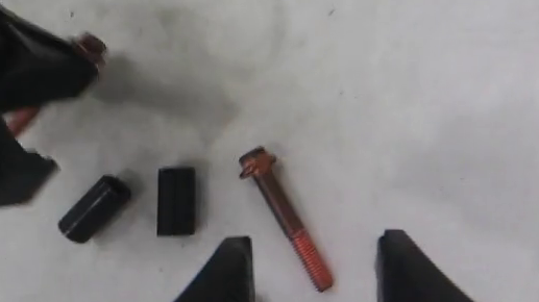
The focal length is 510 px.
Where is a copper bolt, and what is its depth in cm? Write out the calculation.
Position in the image: (256, 164)
Edges: (250, 152), (319, 291)
Size in the image = sqrt((319 - 250)**2 + (291 - 152)**2) = 155 px
Actual size ~ 6.9 cm
Depth = focal length * actual size / size in the image = 510 * 6.9 / 155 = 22.7 cm
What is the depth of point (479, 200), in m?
0.22
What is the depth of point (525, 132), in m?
0.22
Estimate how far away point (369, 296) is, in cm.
22.5
